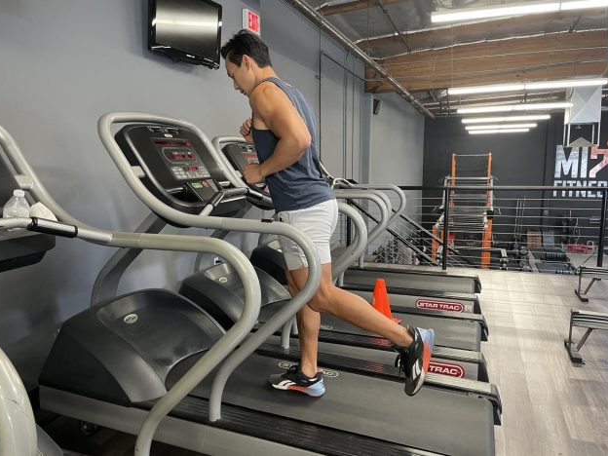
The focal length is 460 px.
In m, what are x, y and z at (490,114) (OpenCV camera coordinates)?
(4.67, -2.84, 11.42)

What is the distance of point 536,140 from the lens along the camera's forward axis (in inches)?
507

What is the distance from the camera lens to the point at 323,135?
6.12 m

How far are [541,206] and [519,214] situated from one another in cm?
94

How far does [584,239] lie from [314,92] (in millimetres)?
9864

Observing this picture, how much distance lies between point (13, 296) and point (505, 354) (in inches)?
112

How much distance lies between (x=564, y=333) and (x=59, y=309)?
3.28 meters

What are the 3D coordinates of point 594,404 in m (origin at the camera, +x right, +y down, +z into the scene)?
(1.50, 0.91, 2.35)

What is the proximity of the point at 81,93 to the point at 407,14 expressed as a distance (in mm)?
4635

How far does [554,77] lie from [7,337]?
26.3ft

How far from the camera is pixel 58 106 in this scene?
2341 mm

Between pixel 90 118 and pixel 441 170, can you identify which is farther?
pixel 441 170

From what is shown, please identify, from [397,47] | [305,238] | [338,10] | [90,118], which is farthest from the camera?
[397,47]

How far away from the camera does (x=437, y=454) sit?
160cm

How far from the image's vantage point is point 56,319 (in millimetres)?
2354

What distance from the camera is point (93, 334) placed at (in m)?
1.92

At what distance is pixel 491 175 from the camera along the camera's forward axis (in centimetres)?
1309

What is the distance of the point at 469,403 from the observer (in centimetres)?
193

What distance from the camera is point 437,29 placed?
6.46 m

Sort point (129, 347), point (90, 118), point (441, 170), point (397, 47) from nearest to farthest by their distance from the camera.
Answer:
point (129, 347)
point (90, 118)
point (397, 47)
point (441, 170)

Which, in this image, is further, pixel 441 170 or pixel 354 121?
pixel 441 170

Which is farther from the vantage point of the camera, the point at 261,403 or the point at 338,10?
the point at 338,10

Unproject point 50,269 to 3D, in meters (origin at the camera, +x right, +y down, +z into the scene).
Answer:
(-1.29, 0.21, 2.32)
